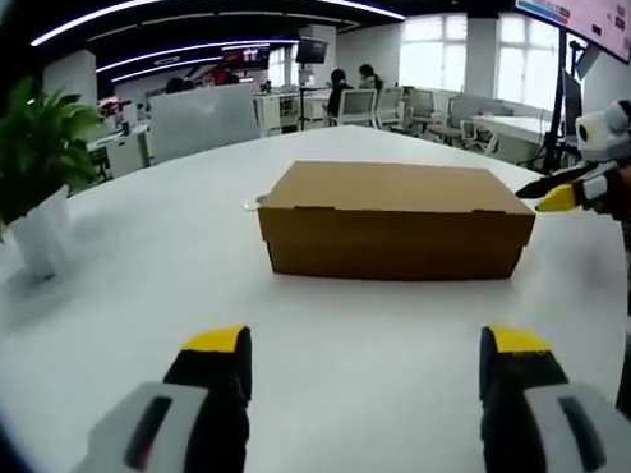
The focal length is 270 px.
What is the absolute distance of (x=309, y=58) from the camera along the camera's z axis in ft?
9.90

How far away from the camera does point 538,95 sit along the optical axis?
292.9 centimetres

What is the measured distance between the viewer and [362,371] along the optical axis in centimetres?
20.5

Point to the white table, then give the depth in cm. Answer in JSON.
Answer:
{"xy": [162, 286], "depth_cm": 30.6}

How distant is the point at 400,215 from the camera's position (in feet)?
0.81

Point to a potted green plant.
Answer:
(15, 178)

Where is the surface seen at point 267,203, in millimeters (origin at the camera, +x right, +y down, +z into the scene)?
(-50, -33, 278)

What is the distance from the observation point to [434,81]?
4.48 metres

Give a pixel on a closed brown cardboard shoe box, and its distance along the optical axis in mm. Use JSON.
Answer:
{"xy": [395, 220], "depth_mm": 252}

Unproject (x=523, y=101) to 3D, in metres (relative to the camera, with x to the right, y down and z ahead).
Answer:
(3.570, -2.334, 3.235)

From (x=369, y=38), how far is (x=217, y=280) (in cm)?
695.3

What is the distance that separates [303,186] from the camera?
0.31 metres

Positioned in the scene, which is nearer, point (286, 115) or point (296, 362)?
point (296, 362)

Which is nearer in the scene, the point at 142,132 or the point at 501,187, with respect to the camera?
the point at 501,187

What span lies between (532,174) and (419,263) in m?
0.63

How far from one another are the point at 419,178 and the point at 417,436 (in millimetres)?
284

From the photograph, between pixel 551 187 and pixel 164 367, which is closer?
pixel 164 367

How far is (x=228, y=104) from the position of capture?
0.99 m

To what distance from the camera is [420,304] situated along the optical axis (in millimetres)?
261

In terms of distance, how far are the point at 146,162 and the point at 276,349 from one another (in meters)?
3.02
